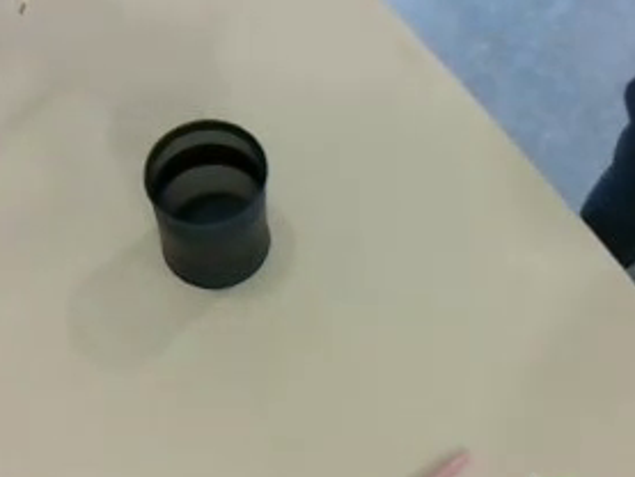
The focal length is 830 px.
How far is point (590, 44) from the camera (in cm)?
191.6
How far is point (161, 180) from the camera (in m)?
0.567
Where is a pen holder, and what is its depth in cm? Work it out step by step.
Location: (207, 166)
Opposite edges: (204, 120), (210, 287)
Size in pixels = √((210 - 204)² + (287 - 120)²) = 167 px
True size ≈ 12.0 cm
Distance = focal length · true size / size in pixels = 830 · 12.0 / 167 = 59.6 cm
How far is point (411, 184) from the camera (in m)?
0.646
